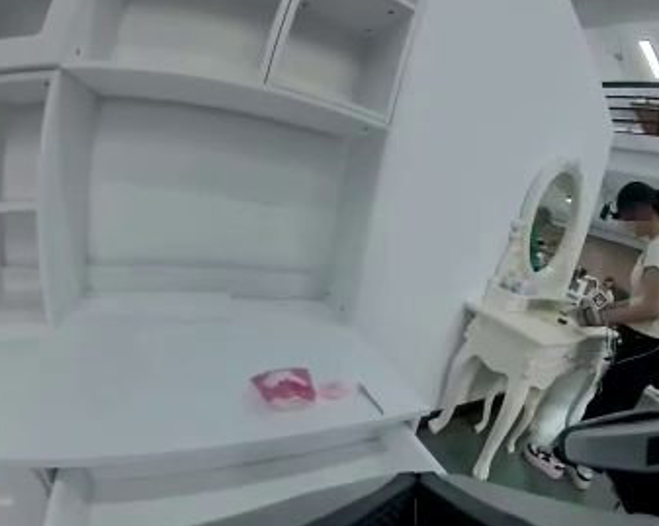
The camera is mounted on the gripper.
- sensor-to-point at (341, 276) distance (inches): 34.4
- measured depth of the point at (208, 341) (inches): 24.0
- 3D dist the point at (280, 96) to the point at (568, 114) (inches): 59.2
- lens-to-point at (550, 505) distance (inches): 1.9
- camera-to-point at (489, 266) distance (inches): 50.1
- the point at (280, 96) depth estimate (inches): 24.6
